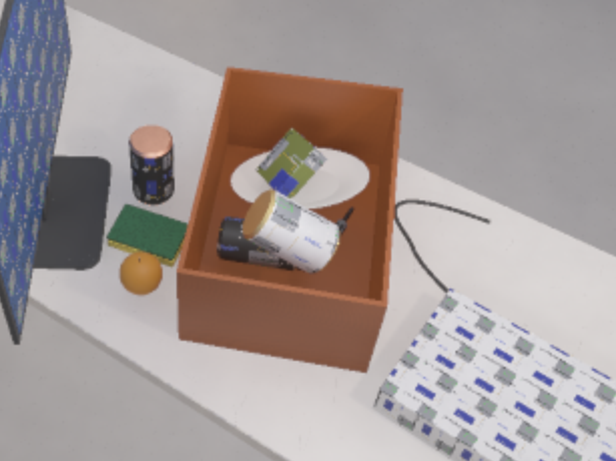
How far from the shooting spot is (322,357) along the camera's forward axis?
49.13 inches

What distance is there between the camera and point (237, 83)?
137.1 centimetres

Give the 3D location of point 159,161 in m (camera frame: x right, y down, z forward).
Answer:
(-0.219, -0.103, 1.314)

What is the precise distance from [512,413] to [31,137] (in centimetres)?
70.7

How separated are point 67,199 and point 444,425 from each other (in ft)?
2.109

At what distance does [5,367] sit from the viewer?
1982 millimetres

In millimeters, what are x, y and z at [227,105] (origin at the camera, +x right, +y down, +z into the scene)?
(-124, -194, 1385)

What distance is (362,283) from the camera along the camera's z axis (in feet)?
4.422

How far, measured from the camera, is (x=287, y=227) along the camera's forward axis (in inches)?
46.10

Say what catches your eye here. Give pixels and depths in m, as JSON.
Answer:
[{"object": "sponge", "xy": [147, 233], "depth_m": 1.335}, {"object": "box", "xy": [291, 165], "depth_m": 1.270}, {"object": "can", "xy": [291, 231], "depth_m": 1.174}, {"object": "monitor", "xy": [29, 135], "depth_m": 1.150}]

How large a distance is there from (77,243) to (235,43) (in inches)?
58.68

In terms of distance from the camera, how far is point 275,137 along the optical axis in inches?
57.43

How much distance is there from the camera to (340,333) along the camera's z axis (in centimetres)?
119.3

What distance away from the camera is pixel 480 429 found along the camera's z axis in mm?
1173
